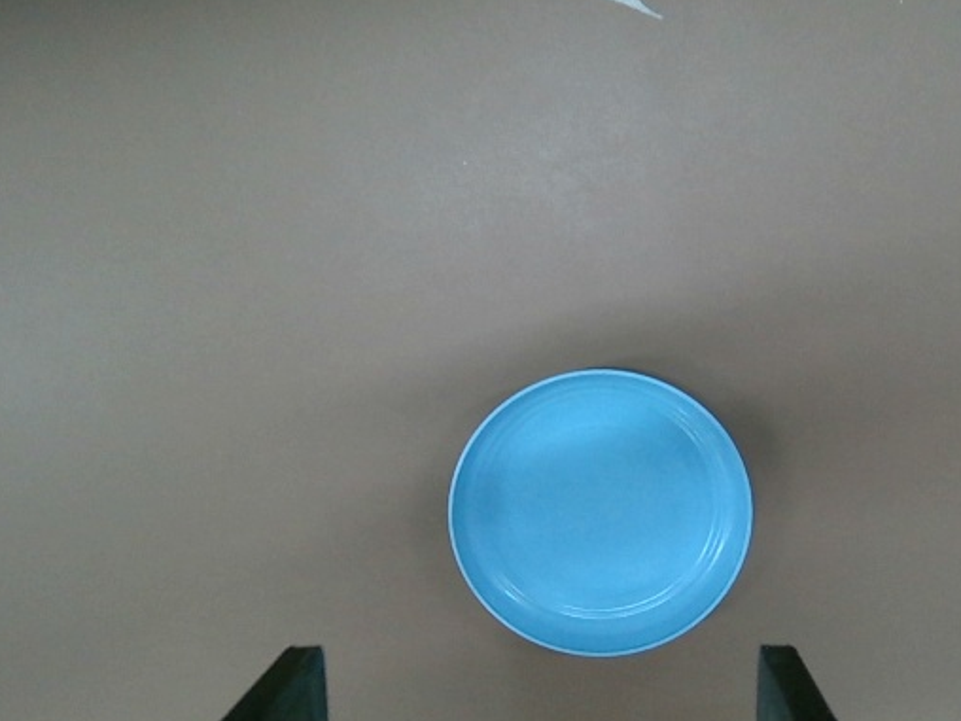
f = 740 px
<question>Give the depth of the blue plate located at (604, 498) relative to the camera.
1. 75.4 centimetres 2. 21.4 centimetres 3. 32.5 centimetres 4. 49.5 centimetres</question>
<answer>4</answer>
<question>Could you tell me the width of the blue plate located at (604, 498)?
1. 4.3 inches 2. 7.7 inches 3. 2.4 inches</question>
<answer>2</answer>
